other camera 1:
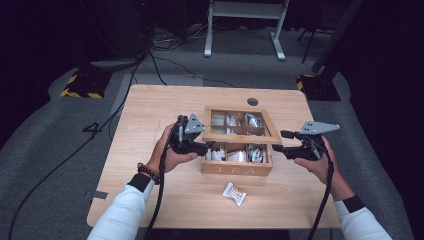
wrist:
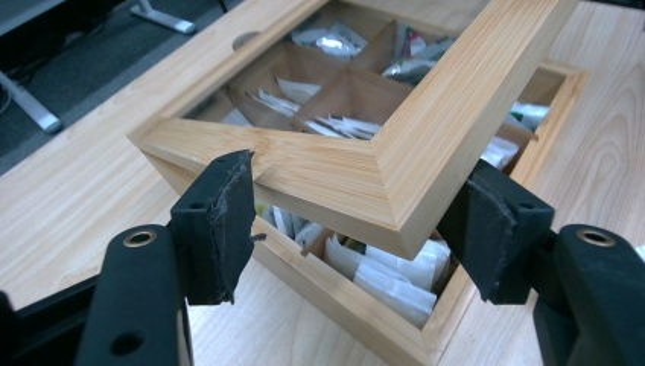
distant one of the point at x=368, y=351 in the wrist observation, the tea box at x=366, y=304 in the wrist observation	point at x=368, y=351 in the wrist observation
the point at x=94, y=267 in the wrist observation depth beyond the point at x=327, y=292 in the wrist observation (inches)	4.2
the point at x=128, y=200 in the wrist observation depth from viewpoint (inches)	12.0
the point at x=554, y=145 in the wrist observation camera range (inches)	11.1
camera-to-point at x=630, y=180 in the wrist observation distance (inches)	10.1
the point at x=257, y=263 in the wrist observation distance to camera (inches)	10.0
